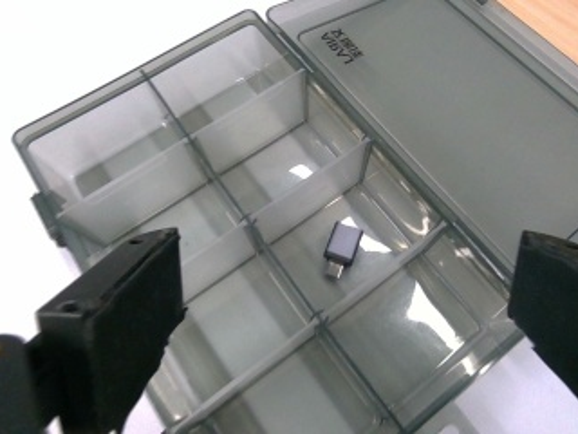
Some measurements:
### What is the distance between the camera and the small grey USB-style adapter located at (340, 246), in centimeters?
roughly 18.5 centimetres

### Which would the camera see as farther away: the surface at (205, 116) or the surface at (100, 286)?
the surface at (205, 116)

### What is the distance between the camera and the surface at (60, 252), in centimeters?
roughly 20.4 centimetres

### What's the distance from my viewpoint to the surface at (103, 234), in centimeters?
roughly 19.2 centimetres

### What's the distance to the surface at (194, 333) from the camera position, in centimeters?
roughly 18.4 centimetres

